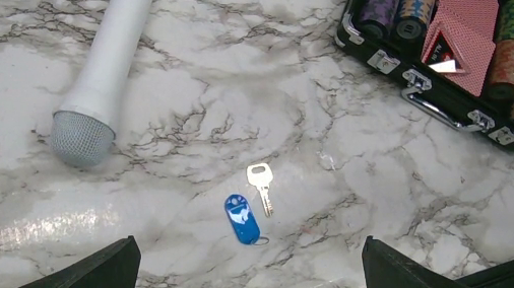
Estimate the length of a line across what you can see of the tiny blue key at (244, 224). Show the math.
Physical size ≈ 5.0 cm
Opposite edges: (232, 194), (252, 243)
Apparent size = √((252 − 232)² + (243 − 194)²) = 53 px
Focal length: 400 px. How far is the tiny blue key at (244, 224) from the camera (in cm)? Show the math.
Distance from the camera = focal length × physical size ÷ apparent size = 400 × 5.0 ÷ 53 = 37.7 cm
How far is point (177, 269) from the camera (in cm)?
34.7
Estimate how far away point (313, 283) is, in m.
0.388
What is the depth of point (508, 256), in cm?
48.2
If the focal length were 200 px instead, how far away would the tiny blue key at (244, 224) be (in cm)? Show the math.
Distance from the camera = focal length × physical size ÷ apparent size = 200 × 5.0 ÷ 53 = 18.9 cm
